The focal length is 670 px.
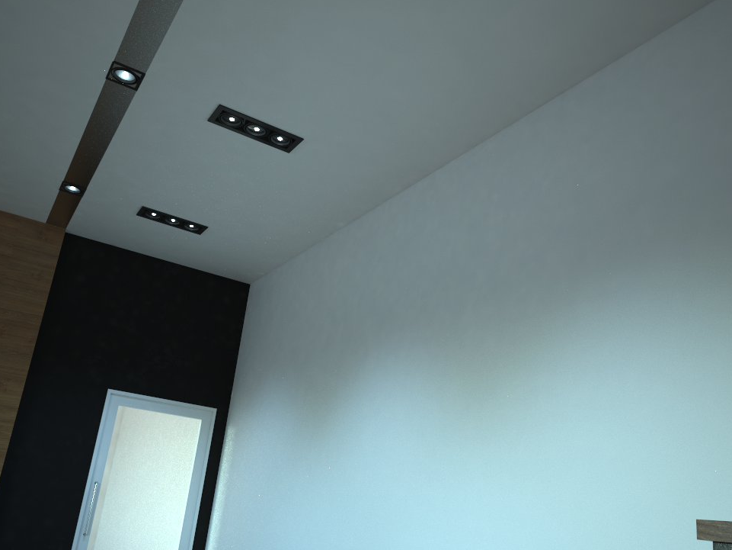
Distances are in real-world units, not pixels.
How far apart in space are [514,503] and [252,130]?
10.2 feet

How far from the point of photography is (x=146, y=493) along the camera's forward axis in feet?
23.1

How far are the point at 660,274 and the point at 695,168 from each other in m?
0.52

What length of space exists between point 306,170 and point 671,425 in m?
3.43

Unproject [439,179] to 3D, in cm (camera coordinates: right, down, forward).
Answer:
(55, -71, 511)

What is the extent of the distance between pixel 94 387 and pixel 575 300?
534cm

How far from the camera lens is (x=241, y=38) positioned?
13.1ft

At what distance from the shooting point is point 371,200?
577 centimetres

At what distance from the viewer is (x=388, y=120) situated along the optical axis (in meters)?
4.62

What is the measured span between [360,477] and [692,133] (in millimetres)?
3165

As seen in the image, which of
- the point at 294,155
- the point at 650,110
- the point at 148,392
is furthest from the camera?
the point at 148,392

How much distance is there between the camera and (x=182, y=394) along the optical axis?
7.48 m

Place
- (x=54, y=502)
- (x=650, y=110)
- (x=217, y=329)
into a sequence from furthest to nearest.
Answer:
(x=217, y=329) → (x=54, y=502) → (x=650, y=110)

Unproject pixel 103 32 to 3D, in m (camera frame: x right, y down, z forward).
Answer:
(-1.56, -1.44, 4.10)

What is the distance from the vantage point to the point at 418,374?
4.63m

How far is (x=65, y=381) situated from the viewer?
6897 millimetres

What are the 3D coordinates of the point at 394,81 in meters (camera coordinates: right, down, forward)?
(0.18, -1.19, 4.22)

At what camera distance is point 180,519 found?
23.5ft

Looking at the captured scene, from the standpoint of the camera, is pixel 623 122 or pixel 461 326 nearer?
pixel 623 122

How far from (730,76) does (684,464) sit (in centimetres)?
177

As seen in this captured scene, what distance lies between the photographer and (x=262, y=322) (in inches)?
297

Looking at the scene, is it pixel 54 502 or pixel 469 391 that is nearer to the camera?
pixel 469 391

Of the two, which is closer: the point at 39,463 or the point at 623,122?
the point at 623,122
